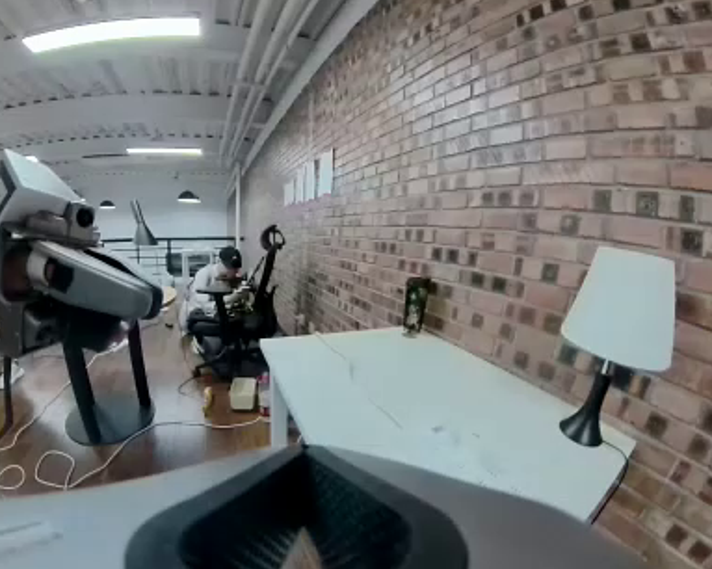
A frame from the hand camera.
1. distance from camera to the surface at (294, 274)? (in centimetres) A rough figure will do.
Roughly 247 centimetres from the viewpoint.
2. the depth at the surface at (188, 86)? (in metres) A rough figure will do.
2.86 metres from the camera.
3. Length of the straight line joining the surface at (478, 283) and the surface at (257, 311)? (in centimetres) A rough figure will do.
The distance is about 146 centimetres.
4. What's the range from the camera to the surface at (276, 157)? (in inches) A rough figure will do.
Depth: 119 inches.
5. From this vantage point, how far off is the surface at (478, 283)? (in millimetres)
It's 842 millimetres away.
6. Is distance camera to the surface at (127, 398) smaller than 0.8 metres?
No.
